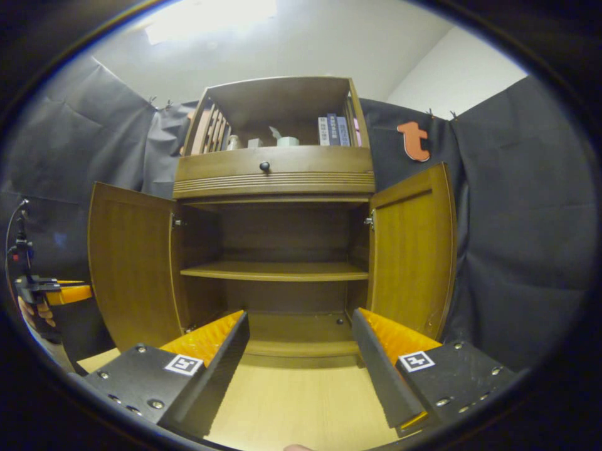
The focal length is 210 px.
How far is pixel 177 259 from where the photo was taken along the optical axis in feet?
1.61

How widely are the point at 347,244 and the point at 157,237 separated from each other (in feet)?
2.32

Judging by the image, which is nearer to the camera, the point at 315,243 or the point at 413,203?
the point at 413,203

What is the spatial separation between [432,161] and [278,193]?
93.3cm

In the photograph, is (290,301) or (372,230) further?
(290,301)

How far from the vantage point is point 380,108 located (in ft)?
3.08

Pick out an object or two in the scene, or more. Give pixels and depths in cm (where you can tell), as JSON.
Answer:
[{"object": "wooden floor", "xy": [298, 400]}, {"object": "wooden shoe cabinet", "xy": [273, 178], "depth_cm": 49.3}]

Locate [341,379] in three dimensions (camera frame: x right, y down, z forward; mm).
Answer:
(117, 493, 404)

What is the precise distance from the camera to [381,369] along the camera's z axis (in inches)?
2.84

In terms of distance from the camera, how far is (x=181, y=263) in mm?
505

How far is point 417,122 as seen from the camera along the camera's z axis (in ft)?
3.03

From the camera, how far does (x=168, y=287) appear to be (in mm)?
434

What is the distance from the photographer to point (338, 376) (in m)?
0.42

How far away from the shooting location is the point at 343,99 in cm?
70.7

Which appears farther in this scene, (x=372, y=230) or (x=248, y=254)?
(x=248, y=254)

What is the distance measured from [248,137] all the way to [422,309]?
1.00m

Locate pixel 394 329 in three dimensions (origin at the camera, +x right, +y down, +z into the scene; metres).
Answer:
(0.062, 0.077, 0.107)
